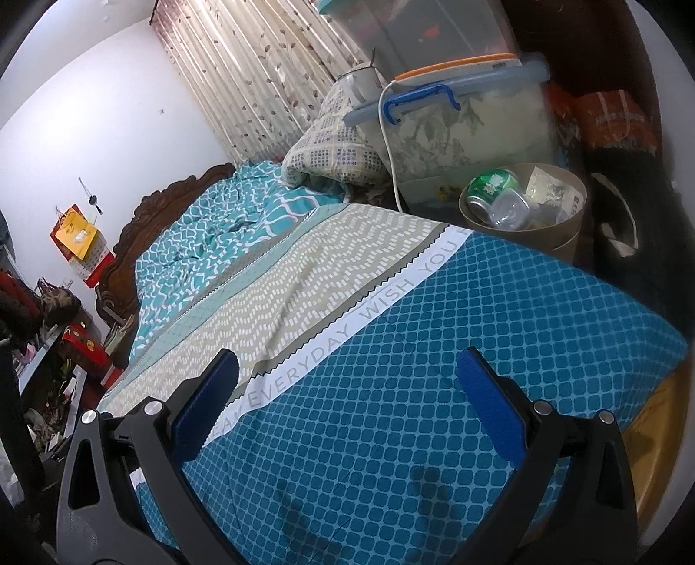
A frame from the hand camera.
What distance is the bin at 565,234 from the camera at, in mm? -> From where the picture was taken, the bin at 565,234 is about 267 millimeters away.
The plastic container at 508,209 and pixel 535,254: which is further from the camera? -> For the plastic container at 508,209 versus pixel 535,254, the deeper object is the plastic container at 508,209.
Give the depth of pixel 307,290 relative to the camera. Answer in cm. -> Pixel 307,290 appears at a camera distance of 40 centimeters.
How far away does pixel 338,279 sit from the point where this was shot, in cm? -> Seen from the camera, pixel 338,279 lies at a depth of 38 centimeters.
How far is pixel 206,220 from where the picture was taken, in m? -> Along the camera's viewing axis, pixel 206,220 is 1.77 meters out.
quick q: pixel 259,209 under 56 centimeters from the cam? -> no
